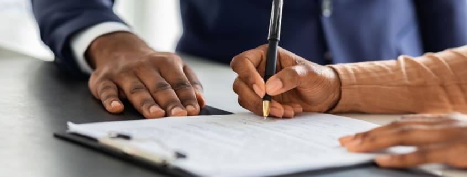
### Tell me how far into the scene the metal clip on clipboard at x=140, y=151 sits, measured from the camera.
The camera is 36.8 inches from the metal clip on clipboard at x=140, y=151.

